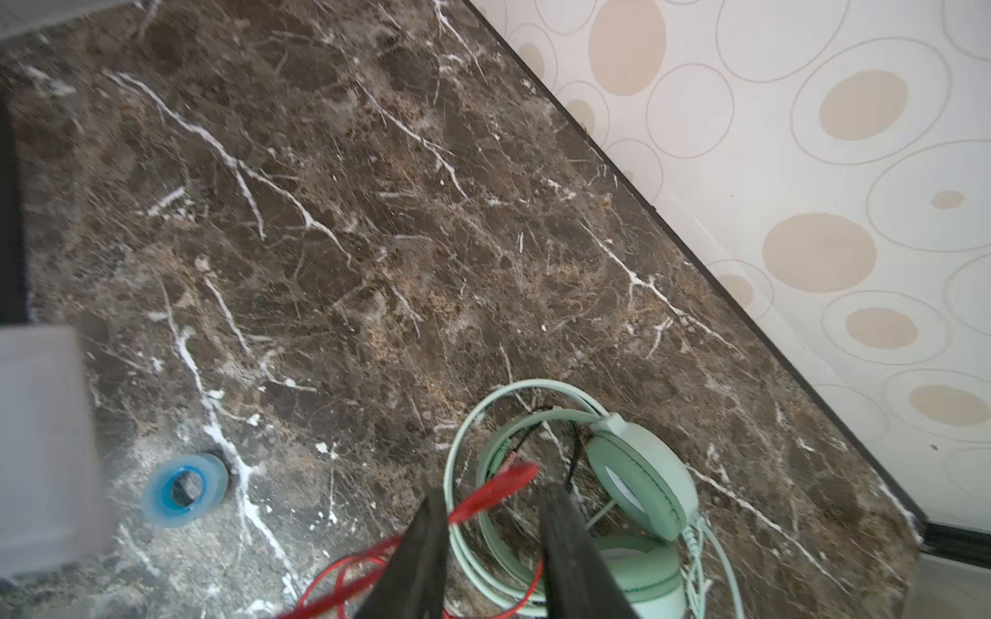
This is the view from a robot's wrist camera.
(1) I'm aiming for the mint-green headphones located at (638, 476): left or right from here?
Solution: right
(2) How far in front of the tool tip does the mint-green headphones located at (638, 476) sit along the approach axis, ignoring sideways offset in mm? Roughly is fine.
Solution: 138
